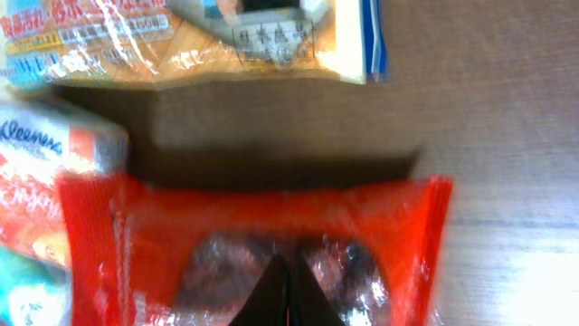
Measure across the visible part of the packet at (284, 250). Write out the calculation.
True span ≈ 15.7 cm
Edges: (71, 250), (437, 251)
Span in pixels = √((437 - 71)² + (251 - 250)²) = 366 px
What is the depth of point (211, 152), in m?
0.137
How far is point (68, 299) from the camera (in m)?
0.155
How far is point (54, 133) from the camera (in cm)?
12.6
